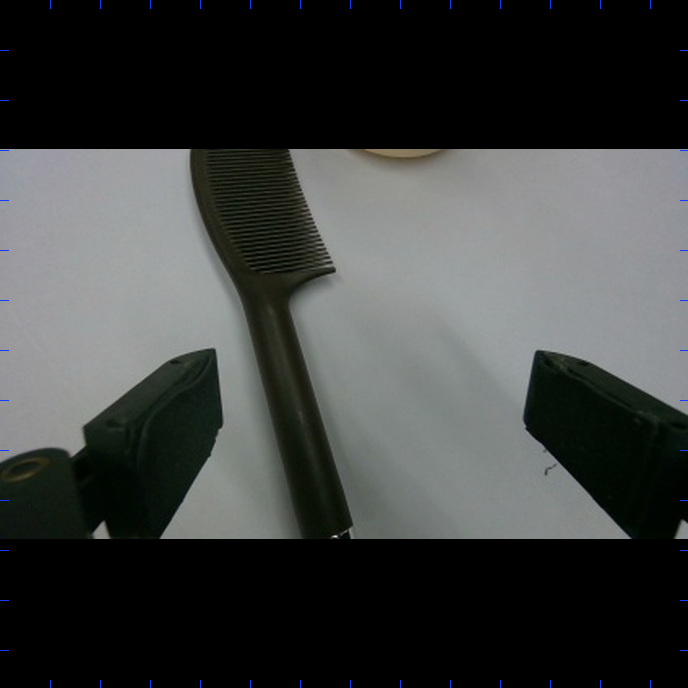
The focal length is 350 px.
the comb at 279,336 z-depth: 14.3cm.
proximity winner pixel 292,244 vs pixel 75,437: Pixel 75,437.
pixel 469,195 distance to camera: 20.0cm.
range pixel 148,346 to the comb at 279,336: 5.6cm.
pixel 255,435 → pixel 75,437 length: 6.7cm.
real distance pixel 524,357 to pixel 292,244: 12.6cm.
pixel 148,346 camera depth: 14.7cm.
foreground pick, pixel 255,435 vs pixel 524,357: Pixel 255,435.
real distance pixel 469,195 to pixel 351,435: 15.0cm.
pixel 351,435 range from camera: 14.9cm.
